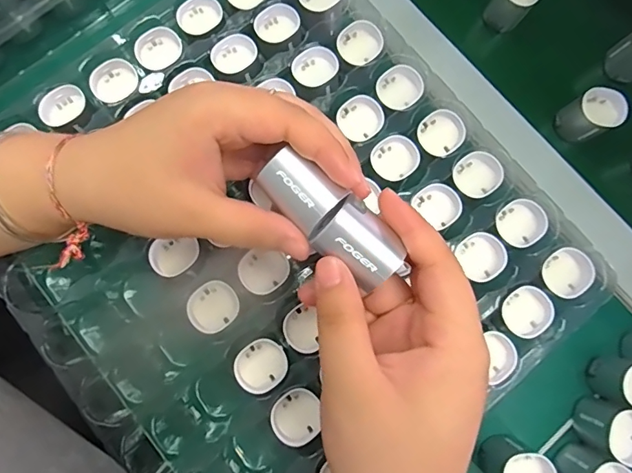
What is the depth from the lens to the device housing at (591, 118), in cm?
32.8
